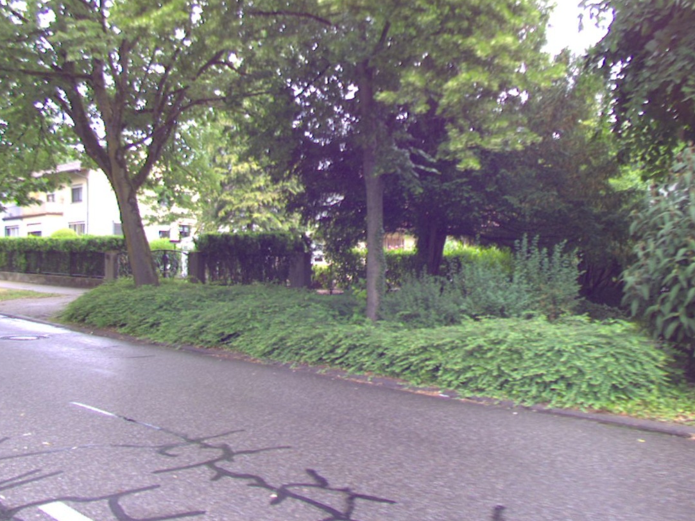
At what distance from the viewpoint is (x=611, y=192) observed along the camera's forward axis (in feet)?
43.3

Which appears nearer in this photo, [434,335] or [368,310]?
[434,335]

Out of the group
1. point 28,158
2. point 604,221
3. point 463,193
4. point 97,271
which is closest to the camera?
point 463,193

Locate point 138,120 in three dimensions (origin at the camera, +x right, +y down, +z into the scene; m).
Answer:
(-5.02, -3.27, 15.39)

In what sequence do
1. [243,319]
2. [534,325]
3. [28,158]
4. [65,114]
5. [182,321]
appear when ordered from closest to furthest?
[534,325] → [243,319] → [182,321] → [65,114] → [28,158]

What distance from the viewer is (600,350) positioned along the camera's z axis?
22.7 feet

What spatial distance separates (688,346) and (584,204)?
6.93 meters

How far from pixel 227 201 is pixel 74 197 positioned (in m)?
32.1

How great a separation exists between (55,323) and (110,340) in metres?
3.37

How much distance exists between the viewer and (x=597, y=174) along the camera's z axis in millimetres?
13223

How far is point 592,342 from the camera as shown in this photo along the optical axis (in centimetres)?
709

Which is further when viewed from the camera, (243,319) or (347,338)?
(243,319)

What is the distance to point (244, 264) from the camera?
18.0 m

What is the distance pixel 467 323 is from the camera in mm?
8374

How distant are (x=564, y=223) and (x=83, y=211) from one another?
4298cm

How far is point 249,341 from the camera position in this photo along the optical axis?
10.1 m

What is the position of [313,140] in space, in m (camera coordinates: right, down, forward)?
(-0.76, -2.67, 14.51)

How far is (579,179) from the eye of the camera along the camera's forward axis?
13.4m

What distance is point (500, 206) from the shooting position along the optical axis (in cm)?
1272

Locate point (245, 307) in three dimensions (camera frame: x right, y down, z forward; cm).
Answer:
(-172, 77, 1084)

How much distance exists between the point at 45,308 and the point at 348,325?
11.1 metres

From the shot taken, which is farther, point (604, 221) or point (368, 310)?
point (604, 221)

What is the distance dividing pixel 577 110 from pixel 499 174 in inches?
111
